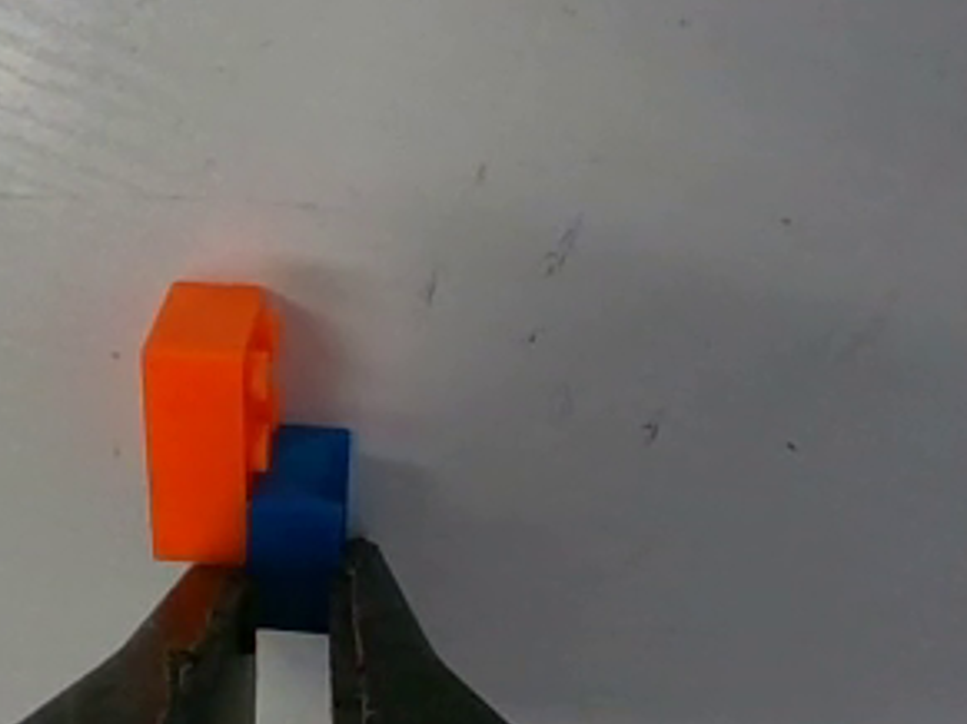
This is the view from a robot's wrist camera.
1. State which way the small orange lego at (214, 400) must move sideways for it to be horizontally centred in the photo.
Right
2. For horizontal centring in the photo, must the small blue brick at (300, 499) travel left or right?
Right
